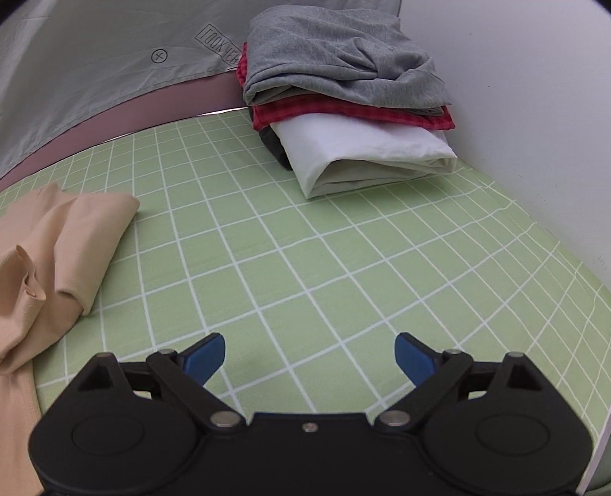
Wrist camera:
Between the point at <537, 131> and the point at <323, 83>, what's closest to the camera?
=> The point at <323, 83>
What's the depth of the point at <147, 341> in this frame?
=> Roughly 6.4 inches
Give the depth of the point at <183, 124> relative to the camera.
=> Roughly 16.6 inches
how far away is the point at <512, 258> from the camera in this shot
=> Roughly 10.0 inches
depth from camera for the point at <365, 266>
=> Roughly 8.9 inches
From the camera, how far is the point at <69, 304>?
=> Roughly 6.0 inches
Judging from the image, how far is the point at <69, 304> from the point at <183, 124>?
=> Roughly 14.4 inches
